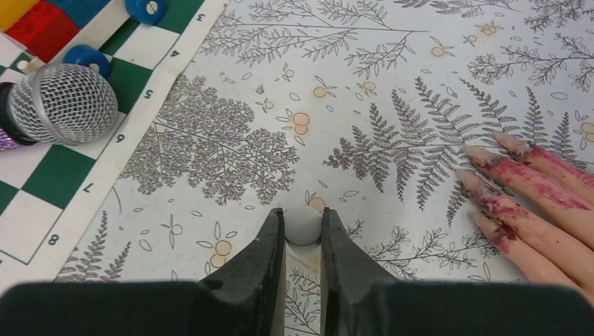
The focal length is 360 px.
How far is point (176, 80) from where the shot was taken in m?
0.26

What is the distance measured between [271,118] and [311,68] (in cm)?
4.7

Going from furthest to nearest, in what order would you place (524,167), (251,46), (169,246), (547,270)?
(251,46) > (169,246) > (524,167) > (547,270)

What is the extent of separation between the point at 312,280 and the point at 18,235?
18.5cm

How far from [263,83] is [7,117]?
0.510 feet

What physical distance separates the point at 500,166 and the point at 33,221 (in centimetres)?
28.5

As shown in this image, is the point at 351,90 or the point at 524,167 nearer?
the point at 524,167

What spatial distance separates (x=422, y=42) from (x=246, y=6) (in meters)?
0.14

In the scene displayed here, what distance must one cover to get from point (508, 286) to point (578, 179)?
7.80 inches

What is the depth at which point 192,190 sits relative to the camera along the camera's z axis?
229 millimetres

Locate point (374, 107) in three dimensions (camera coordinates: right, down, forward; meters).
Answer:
(0.052, -0.040, 0.240)

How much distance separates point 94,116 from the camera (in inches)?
8.58

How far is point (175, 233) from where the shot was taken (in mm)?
220

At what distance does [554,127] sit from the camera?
224 mm

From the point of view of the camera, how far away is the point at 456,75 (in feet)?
0.80

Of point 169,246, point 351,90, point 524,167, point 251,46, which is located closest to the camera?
point 524,167

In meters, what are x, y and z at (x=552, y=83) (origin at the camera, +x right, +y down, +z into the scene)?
(0.170, -0.056, 0.235)

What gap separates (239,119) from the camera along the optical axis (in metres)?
0.24

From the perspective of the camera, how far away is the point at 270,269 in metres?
0.09

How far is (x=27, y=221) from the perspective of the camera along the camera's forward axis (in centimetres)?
22.9

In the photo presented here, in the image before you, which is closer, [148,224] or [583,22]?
[148,224]

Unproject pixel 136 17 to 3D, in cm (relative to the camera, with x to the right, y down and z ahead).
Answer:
(-11.8, -11.1, 26.9)

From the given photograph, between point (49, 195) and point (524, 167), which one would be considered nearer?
point (524, 167)
